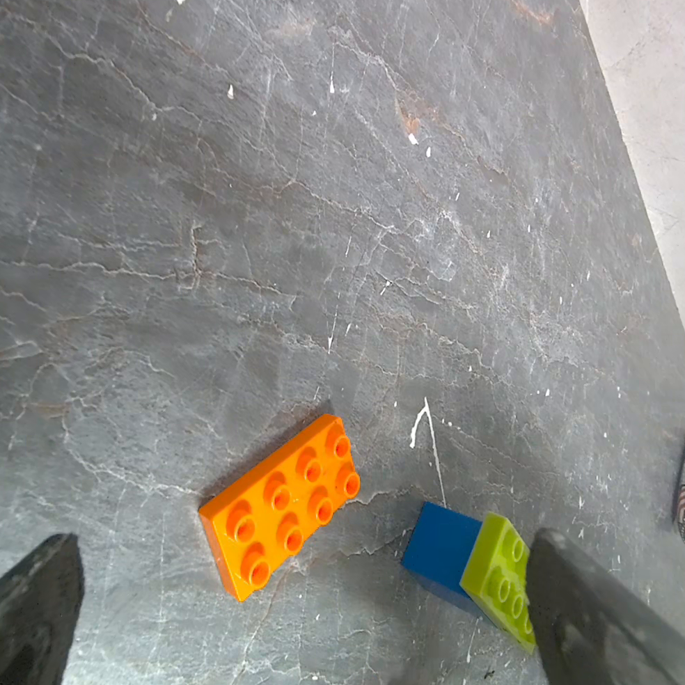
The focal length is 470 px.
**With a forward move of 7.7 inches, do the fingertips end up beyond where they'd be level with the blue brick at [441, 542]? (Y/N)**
Y

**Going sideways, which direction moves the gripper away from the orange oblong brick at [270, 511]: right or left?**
right

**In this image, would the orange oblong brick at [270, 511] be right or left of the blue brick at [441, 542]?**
left

